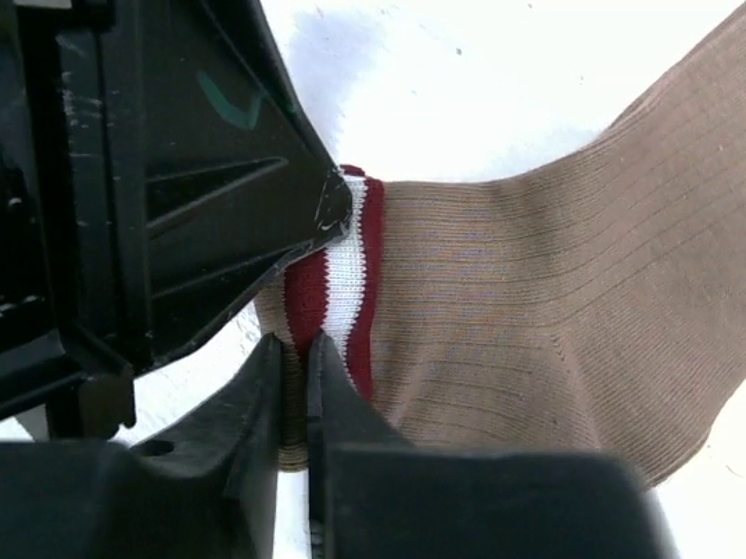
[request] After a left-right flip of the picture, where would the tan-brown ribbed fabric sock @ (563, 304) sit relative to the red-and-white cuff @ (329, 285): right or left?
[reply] left
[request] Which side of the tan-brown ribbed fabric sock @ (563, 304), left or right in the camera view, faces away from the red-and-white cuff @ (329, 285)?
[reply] right
